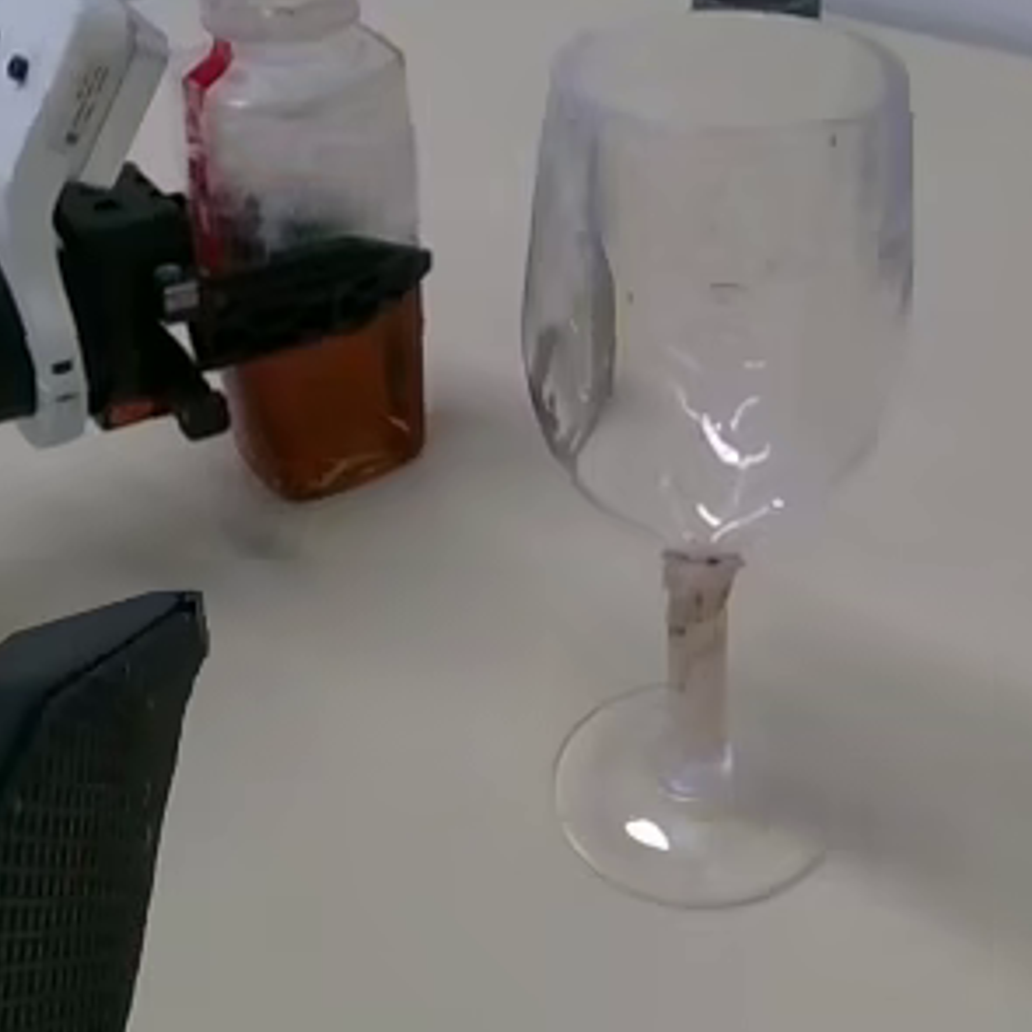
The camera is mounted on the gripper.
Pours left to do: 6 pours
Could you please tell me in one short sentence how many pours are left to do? There are 6 pours left to do.
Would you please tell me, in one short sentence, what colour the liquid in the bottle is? The liquid in the bottle is reddish-brown.
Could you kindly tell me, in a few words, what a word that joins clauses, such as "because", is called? A conjunction
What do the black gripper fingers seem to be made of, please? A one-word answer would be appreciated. Plastic
Is the reddish-brown drink @ (344, 397) more than 91 mm in width? Answer yes or no. No
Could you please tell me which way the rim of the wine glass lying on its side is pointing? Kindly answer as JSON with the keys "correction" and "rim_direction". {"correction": "The wine glass is not lying on its side; it is standing upright on its base.", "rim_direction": "up"}
